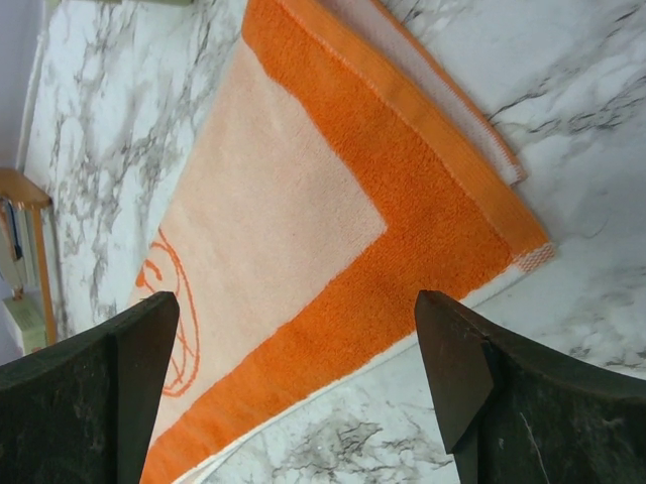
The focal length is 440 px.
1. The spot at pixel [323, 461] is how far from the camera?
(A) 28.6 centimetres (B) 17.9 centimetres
A
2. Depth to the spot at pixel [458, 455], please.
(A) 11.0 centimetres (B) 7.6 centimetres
A
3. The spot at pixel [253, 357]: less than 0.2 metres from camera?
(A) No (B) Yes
A
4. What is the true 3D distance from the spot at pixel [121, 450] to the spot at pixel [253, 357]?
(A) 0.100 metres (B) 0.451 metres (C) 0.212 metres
C
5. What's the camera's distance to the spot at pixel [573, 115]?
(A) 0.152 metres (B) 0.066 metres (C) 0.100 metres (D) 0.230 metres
A
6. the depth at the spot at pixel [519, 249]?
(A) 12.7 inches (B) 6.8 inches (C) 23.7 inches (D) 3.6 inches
B
